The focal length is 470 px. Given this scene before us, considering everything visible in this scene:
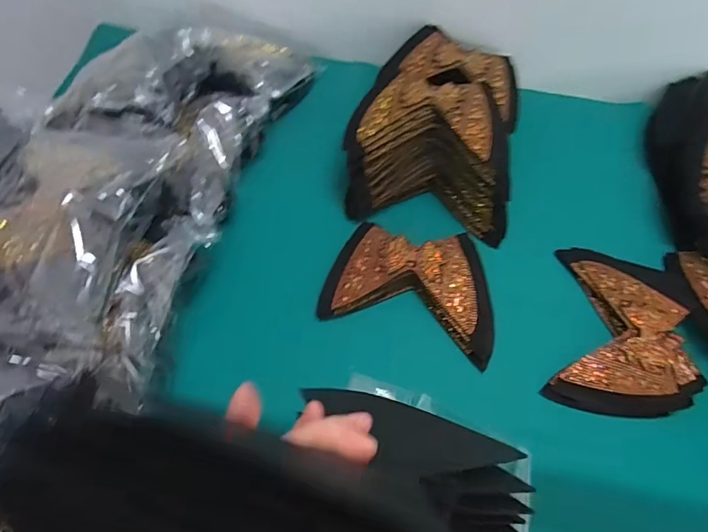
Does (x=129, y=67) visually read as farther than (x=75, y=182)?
Yes

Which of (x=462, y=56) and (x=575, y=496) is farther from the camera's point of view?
(x=462, y=56)

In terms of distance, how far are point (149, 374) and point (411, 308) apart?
372 millimetres

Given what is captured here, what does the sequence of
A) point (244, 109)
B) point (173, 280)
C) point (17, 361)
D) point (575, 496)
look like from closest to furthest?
1. point (17, 361)
2. point (173, 280)
3. point (575, 496)
4. point (244, 109)

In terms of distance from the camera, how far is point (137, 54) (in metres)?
0.59

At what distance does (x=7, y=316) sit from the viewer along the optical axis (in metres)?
0.41

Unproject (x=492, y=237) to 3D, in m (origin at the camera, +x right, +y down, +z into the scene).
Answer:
(0.194, -0.040, 0.655)

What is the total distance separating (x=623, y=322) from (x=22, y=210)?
2.249ft

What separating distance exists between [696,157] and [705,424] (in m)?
0.35

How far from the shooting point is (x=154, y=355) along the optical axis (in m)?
0.49

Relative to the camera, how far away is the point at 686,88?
30.19 inches

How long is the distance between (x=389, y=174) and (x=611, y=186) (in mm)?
350

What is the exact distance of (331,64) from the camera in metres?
0.80

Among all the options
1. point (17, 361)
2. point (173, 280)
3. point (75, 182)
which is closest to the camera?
point (17, 361)

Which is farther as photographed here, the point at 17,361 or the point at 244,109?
the point at 244,109

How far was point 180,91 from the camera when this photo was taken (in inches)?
24.33

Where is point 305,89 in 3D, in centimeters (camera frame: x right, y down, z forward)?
(-8.0, -29.3, 77.7)

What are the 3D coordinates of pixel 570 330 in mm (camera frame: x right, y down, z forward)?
(292, 87, 633)

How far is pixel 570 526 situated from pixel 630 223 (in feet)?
1.39

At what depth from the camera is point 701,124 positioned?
0.68 meters

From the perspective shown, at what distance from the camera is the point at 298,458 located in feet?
0.74

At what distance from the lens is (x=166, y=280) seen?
0.53 meters

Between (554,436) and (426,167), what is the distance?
40.0 centimetres
